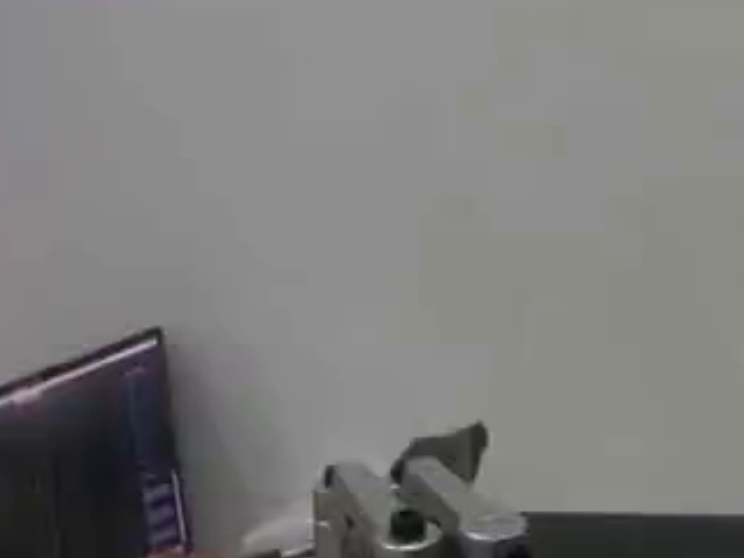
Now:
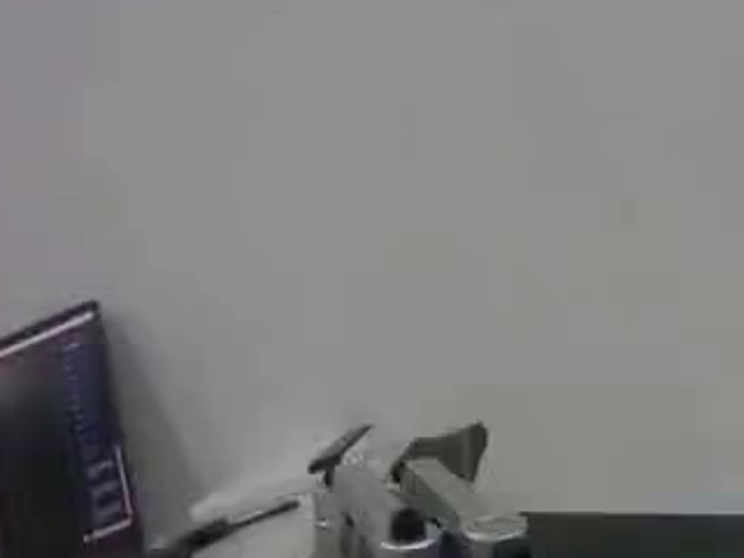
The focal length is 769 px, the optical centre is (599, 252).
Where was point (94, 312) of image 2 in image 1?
[157, 339]
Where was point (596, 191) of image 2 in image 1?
[646, 236]
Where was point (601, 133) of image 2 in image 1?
[653, 179]
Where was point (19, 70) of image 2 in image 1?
[97, 106]
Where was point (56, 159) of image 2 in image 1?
[127, 190]
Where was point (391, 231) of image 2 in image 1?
[444, 269]
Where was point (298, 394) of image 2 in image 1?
[348, 424]
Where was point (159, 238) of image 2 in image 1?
[220, 269]
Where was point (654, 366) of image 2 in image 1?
[700, 410]
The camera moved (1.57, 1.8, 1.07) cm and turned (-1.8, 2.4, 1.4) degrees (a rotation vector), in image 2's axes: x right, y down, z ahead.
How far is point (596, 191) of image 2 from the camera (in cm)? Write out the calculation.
Match in image 1: (646, 236)
Lens distortion: small
With the camera's turn undone = (646, 236) rotated by (1.8, -2.4, -1.4) degrees = (613, 211)
Shift in y = 211 - 191 = 20 px
Pixels from centre = 211 - 252 = -41 px
Depth = (focal length * move down - pixels from centre * move ahead) / shift = (769 * 1.8 - (-41) * 1.07) / 20 = (1384.2 - (-43.87)) / 20 = 1428.07 / 20 = 71.4 cm
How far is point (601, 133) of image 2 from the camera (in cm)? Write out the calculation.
Match in image 1: (653, 179)
Lens distortion: small
With the camera's turn undone = (653, 179) rotated by (1.8, -2.4, -1.4) degrees = (619, 154)
Shift in y = 154 - 133 = 21 px
Pixels from centre = 154 - 252 = -98 px
Depth = (focal length * move down - pixels from centre * move ahead) / shift = (769 * 1.8 - (-98) * 1.07) / 21 = (1384.2 - (-104.86)) / 21 = 1489.06 / 21 = 70.9 cm
